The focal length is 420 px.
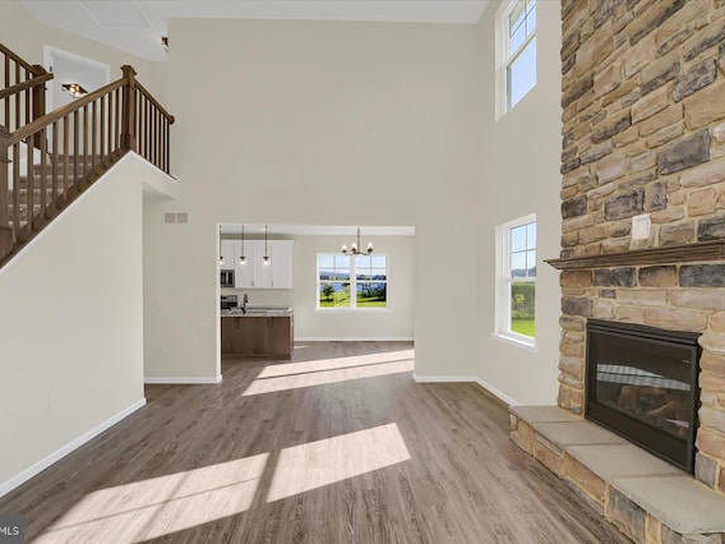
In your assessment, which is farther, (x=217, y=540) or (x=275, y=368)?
(x=275, y=368)

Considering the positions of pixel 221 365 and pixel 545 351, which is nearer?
pixel 545 351

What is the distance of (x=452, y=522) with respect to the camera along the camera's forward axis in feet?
8.13

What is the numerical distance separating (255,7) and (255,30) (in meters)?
0.29

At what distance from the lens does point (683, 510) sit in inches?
80.2

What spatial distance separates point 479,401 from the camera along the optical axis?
496cm

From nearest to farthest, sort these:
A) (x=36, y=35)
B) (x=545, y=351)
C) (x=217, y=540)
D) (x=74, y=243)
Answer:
(x=217, y=540)
(x=74, y=243)
(x=545, y=351)
(x=36, y=35)

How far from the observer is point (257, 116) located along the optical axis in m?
5.75

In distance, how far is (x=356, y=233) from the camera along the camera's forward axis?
9.69 metres

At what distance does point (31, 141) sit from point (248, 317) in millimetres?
4952

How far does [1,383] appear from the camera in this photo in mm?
2595

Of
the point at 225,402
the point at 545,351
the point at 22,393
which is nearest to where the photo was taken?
the point at 22,393

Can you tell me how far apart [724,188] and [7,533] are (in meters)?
4.26

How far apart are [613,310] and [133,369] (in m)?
4.52

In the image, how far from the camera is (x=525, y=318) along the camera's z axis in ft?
16.2

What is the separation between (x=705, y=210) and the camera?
2369 mm

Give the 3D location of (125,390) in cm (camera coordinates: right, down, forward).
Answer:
(-246, 122, 426)

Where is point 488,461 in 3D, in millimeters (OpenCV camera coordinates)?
(968, 1466, 3298)

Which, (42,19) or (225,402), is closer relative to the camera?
(225,402)

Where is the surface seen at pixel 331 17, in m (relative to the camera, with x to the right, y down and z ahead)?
(-0.44, -3.49, 5.75)

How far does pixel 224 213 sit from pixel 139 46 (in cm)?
343

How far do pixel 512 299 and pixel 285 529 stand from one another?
3.85 m

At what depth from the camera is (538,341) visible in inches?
166
